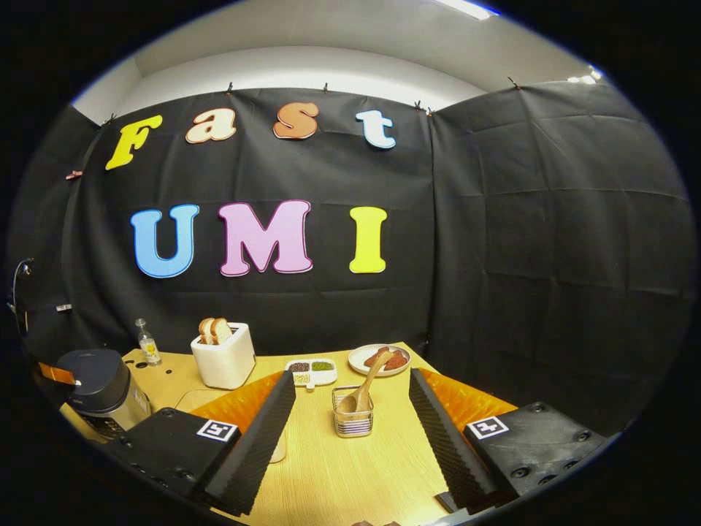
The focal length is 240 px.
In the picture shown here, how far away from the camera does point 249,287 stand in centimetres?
85.1

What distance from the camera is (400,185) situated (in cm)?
106.9

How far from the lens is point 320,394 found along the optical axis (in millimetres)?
540

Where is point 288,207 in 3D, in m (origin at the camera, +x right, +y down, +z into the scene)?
(-0.246, -0.251, 0.892)

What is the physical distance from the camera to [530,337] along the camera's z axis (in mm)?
717

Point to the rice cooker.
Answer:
[101,391]

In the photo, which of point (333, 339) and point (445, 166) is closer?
point (333, 339)

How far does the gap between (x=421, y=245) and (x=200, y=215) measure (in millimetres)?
1007

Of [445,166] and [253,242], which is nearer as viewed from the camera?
[253,242]

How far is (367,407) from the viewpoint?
383 mm

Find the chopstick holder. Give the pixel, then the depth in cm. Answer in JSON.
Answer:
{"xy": [352, 418], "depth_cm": 35.4}

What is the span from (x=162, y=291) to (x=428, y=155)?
1.515m

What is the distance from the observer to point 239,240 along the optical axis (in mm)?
831

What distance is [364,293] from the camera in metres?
1.011

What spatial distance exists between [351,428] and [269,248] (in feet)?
2.451

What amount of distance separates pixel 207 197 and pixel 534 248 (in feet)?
4.406

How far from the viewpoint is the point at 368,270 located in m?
1.017

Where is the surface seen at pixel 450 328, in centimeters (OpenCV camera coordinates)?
(51.3, 37.6, 107.6)

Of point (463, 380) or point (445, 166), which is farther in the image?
point (445, 166)
